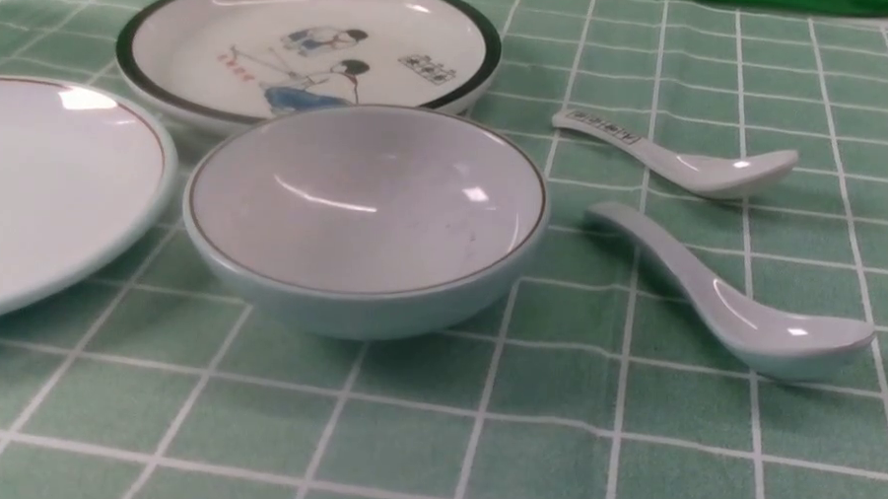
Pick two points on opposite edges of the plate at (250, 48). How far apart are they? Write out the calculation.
Physical size ≈ 18.7 cm
Edges: (119, 65), (496, 31)
Size in pixels = √((496 − 119)² + (65 − 31)²) = 379 px
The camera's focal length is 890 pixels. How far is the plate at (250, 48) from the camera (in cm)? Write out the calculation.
Depth = focal length × physical size ÷ size in pixels = 890 × 18.7 ÷ 379 = 43.9 cm
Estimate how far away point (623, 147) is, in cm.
44.7
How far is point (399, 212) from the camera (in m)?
0.392
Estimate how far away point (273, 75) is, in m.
0.464
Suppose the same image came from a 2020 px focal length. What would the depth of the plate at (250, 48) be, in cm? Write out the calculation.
Depth = focal length × physical size ÷ size in pixels = 2020 × 18.7 ÷ 379 = 99.7 cm
